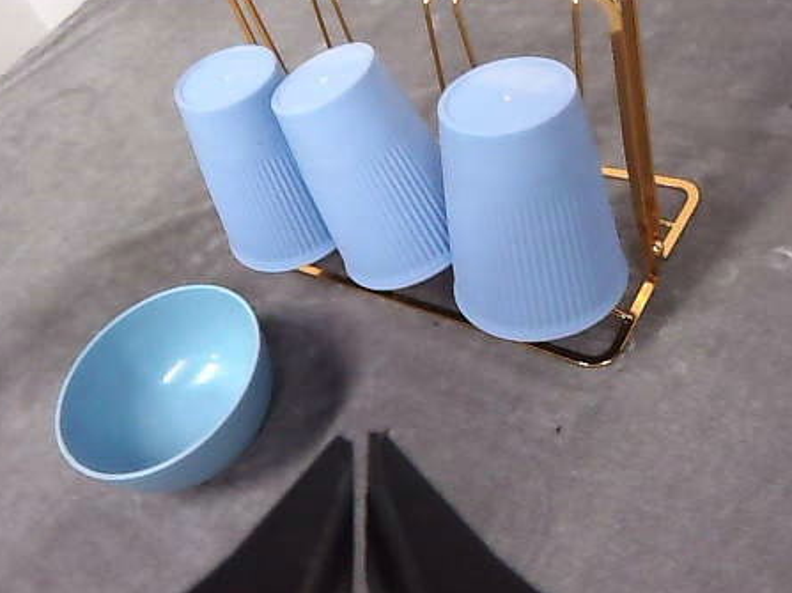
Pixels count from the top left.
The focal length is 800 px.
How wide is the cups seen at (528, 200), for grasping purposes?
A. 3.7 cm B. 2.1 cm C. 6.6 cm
C
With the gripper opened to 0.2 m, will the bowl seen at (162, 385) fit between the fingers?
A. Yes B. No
A
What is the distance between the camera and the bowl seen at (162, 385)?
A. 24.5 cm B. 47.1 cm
B
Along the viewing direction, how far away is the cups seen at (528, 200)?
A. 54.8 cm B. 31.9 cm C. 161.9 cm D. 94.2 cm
B
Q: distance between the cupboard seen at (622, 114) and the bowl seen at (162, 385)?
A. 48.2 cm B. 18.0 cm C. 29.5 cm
C
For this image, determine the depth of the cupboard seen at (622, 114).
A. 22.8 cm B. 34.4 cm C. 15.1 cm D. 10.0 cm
B
